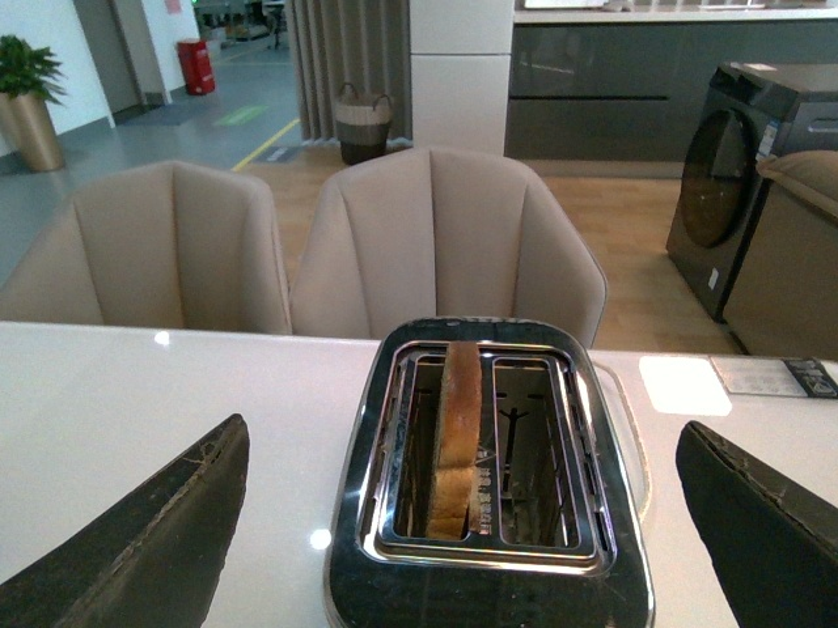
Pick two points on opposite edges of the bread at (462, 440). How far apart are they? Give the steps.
Real size ≈ 2.1 cm
Edge pixels: (437, 438), (478, 442)
Size in the image = sqrt((478 - 437)^2 + (442 - 438)^2) = 41 px
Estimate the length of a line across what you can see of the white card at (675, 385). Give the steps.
Real size ≈ 9.4 cm
Edge pixels: (644, 385), (722, 385)
Size in the image = 722 - 644 = 78 px
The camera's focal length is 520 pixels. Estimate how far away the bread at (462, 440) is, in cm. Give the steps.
Depth = focal length * real size / size in the image = 520 * 2.1 / 41 = 26.6 cm
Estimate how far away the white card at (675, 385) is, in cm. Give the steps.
Depth = focal length * real size / size in the image = 520 * 9.4 / 78 = 62.7 cm
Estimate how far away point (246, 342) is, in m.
0.729
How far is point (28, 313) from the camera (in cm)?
79.9
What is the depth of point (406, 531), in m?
0.266
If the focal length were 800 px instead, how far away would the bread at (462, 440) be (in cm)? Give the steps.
Depth = focal length * real size / size in the image = 800 * 2.1 / 41 = 41.0 cm
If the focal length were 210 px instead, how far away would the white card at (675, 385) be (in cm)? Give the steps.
Depth = focal length * real size / size in the image = 210 * 9.4 / 78 = 25.3 cm
